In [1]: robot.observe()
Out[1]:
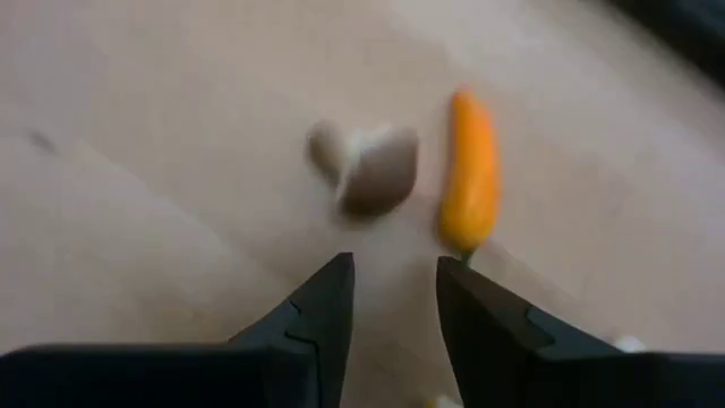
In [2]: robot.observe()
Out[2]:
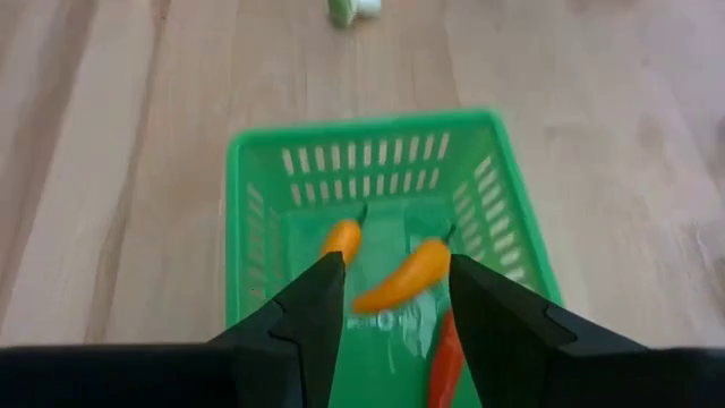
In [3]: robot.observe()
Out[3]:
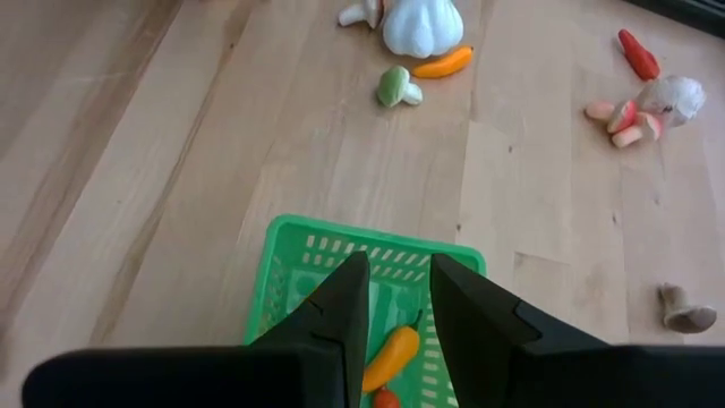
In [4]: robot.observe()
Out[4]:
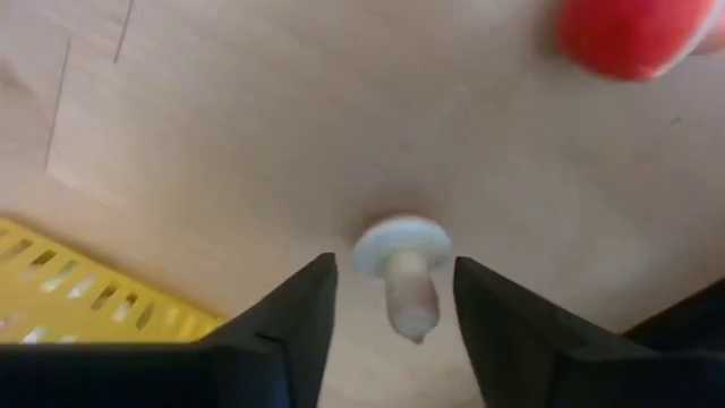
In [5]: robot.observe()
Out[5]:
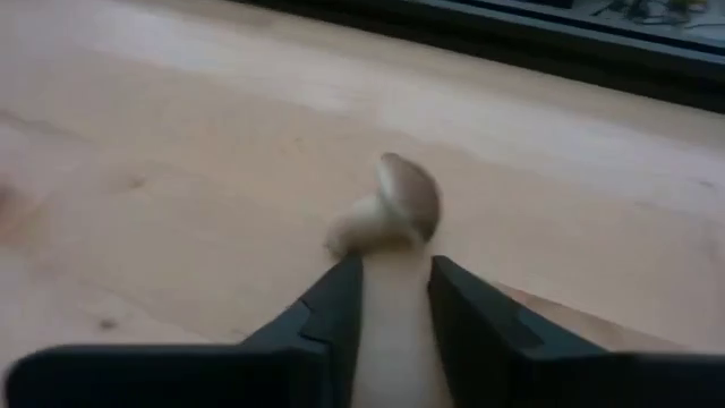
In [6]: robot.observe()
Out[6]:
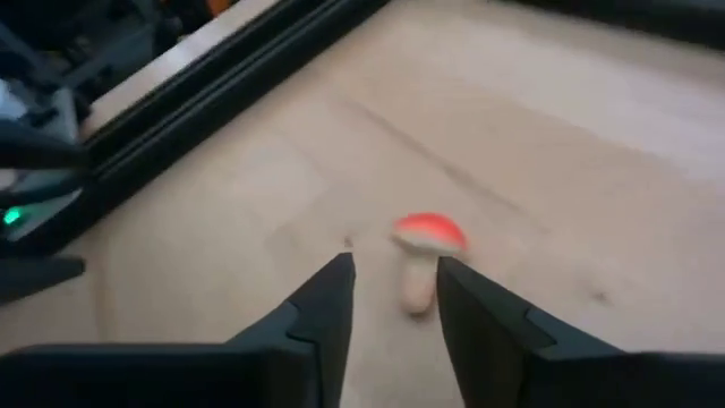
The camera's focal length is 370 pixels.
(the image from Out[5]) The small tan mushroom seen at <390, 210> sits 18 mm from the gripper's fingertips.
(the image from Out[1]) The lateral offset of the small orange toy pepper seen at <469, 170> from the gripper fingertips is 21 mm right.
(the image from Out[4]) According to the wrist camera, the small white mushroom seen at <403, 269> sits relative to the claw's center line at 4 mm up.
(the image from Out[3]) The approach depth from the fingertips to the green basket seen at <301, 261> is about 96 mm.
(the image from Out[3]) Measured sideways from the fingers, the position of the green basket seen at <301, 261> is 48 mm left.
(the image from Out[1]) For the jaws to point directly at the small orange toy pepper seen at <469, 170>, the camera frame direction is up.
